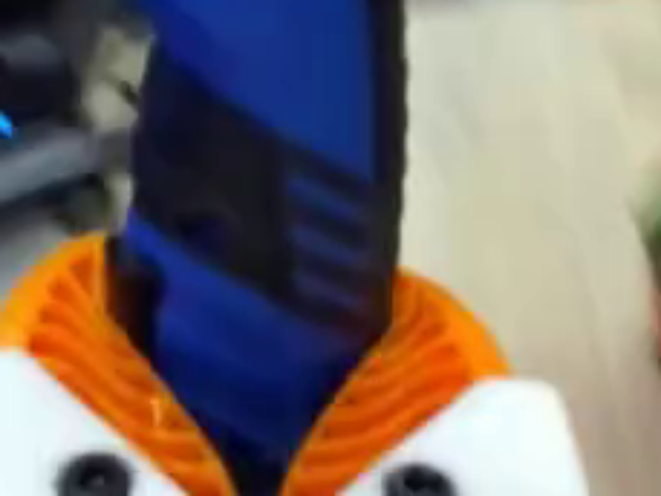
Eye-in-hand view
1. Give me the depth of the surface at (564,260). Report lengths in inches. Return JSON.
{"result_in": 26.2}
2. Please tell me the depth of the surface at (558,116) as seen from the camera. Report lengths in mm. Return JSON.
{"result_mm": 768}
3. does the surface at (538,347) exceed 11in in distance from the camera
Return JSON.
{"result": true}
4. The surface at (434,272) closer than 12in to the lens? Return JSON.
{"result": false}
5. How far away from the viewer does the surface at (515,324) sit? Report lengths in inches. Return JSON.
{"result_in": 25.0}
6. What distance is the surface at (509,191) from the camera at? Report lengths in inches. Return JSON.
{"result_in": 28.2}
